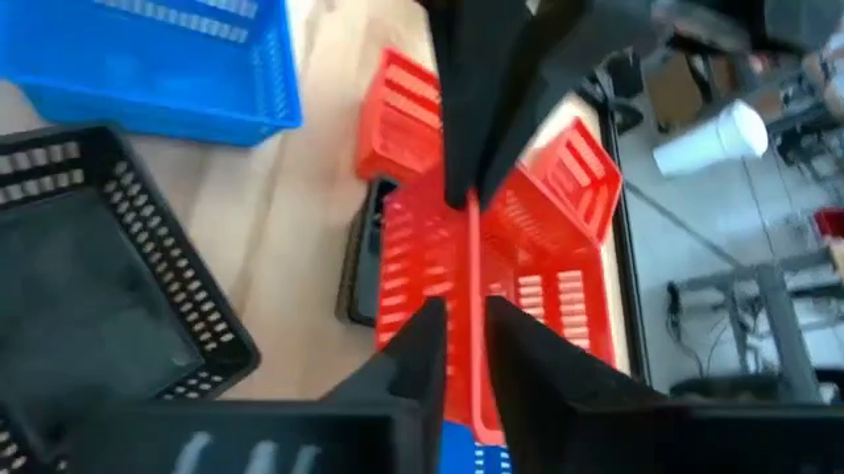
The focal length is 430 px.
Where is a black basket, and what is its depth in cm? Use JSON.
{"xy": [356, 311], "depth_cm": 27.4}
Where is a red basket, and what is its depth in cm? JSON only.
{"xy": [400, 133], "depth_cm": 41.8}
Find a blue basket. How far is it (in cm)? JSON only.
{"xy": [174, 67], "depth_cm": 30.4}
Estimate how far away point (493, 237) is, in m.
0.245
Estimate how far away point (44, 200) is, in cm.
23.3
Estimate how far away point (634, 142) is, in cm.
309.0
